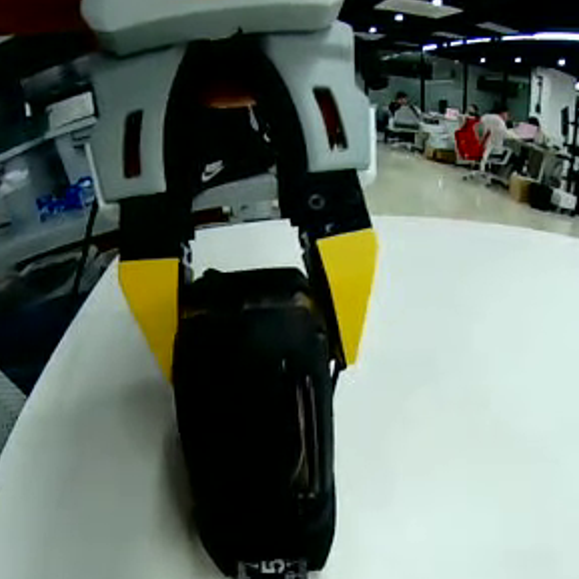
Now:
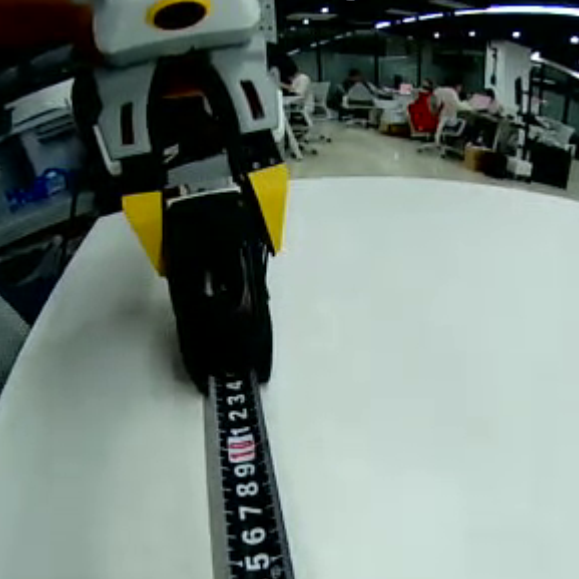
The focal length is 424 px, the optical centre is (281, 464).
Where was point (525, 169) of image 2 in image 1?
[570, 202]
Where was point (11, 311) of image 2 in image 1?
[2, 376]
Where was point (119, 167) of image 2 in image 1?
[117, 212]
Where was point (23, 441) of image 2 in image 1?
out of view
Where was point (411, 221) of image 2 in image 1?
[491, 283]
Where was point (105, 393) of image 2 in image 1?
[104, 535]
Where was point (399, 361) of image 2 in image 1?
[496, 525]
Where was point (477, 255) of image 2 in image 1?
[570, 340]
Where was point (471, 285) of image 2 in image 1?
[571, 390]
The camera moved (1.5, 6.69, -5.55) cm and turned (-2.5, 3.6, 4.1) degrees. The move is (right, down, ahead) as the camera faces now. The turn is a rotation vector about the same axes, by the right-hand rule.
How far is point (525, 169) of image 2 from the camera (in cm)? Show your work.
Match in image 1: (570, 202)
Lens distortion: too large to triangulate
Depth by eye ≈ 290.3 cm
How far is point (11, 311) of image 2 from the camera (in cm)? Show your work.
Match in image 1: (2, 376)
Lens distortion: too large to triangulate
Depth by eye ≈ 26.8 cm
